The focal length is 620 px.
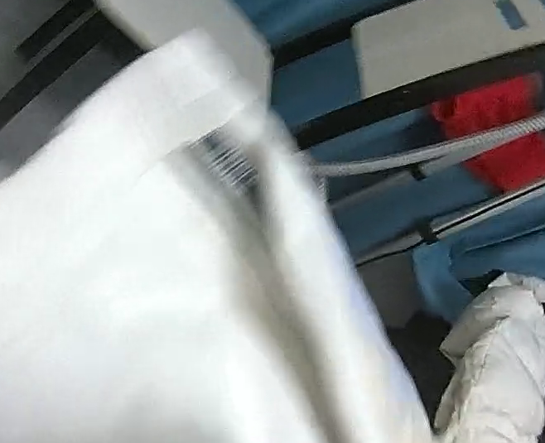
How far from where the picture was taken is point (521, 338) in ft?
3.859

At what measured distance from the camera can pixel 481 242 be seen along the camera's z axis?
1.464 metres

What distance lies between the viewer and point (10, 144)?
1.148 metres

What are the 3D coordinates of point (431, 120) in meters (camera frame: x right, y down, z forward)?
(0.359, -0.236, 1.375)

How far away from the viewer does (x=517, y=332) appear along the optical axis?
1.174 meters

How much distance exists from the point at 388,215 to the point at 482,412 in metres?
0.564

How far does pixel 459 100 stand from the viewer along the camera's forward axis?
1.288m

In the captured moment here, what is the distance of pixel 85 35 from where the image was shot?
935 mm

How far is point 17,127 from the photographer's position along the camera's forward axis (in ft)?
3.883

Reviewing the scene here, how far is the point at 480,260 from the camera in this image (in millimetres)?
1462

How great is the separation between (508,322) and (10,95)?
1.024m

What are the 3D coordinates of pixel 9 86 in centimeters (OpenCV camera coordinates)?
(-55.3, -30.9, 124.2)

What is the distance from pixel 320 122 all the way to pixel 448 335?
54.2 cm

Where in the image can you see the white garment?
(86, 346)
